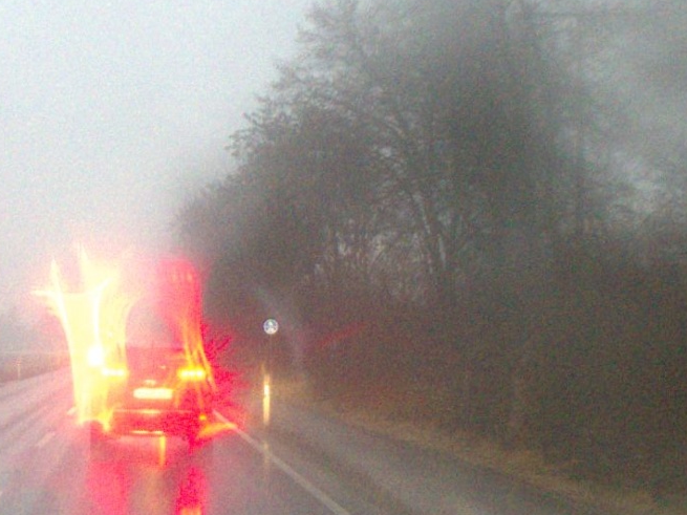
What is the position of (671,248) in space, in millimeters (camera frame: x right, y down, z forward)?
(4368, -103, 23281)

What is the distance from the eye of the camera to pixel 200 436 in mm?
22890

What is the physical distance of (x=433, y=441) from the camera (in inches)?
1291

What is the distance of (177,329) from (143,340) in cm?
53

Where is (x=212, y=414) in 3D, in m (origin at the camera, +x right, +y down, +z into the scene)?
(-1.78, 2.03, 22.91)

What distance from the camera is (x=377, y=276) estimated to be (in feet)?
139

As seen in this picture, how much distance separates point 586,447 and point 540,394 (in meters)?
2.82

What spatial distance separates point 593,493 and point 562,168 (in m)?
24.8

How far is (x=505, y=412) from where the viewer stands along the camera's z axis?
29.9 meters

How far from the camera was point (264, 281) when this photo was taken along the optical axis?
76.7 metres

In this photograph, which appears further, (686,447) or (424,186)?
(424,186)

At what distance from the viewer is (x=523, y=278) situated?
4780 centimetres

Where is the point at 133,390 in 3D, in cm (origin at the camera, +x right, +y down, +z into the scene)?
(-282, 171, 2268)

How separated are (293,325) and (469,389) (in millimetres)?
41781

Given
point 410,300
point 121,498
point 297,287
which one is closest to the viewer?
point 121,498

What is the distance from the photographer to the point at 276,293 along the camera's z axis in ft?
251

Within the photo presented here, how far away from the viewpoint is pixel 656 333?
24.2 metres

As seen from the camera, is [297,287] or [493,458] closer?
[493,458]

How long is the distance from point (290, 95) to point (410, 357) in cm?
2124

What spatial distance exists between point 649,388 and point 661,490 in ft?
8.74

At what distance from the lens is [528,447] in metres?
27.4

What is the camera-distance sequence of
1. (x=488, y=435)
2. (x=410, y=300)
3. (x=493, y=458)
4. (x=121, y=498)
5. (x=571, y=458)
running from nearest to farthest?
(x=121, y=498), (x=571, y=458), (x=493, y=458), (x=488, y=435), (x=410, y=300)

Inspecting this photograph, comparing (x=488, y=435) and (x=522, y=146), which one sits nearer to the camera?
(x=488, y=435)
